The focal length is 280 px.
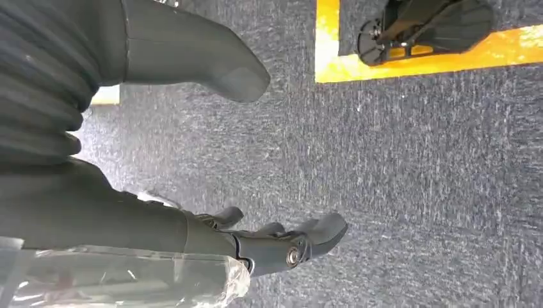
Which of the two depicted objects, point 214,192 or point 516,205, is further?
point 214,192

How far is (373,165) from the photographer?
0.59m

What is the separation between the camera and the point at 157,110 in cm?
100.8

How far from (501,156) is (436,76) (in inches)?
7.05

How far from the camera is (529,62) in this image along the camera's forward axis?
44.1cm

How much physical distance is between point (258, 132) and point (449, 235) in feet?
1.61

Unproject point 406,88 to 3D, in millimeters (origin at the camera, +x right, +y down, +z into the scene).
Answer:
(266, -132, 544)

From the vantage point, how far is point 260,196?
2.538ft

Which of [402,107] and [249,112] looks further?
[249,112]

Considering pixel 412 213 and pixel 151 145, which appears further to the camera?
pixel 151 145

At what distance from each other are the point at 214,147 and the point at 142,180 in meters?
0.44

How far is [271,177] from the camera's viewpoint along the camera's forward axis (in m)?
0.75

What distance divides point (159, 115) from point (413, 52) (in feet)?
2.73

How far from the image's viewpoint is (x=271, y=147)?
0.74m

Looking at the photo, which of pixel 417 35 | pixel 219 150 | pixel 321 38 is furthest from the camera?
pixel 219 150

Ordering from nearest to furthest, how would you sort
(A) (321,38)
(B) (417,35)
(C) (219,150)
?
(B) (417,35)
(A) (321,38)
(C) (219,150)

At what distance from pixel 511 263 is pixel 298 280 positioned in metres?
0.45

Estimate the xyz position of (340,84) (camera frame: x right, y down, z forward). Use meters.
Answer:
(0.153, -0.160, 0.618)

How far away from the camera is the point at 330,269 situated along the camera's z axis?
2.204 ft

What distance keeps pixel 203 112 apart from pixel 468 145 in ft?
2.27

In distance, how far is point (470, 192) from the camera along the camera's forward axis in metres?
0.50

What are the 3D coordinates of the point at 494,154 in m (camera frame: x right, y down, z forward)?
(0.385, -0.002, 0.475)

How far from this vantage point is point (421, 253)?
55.5 cm
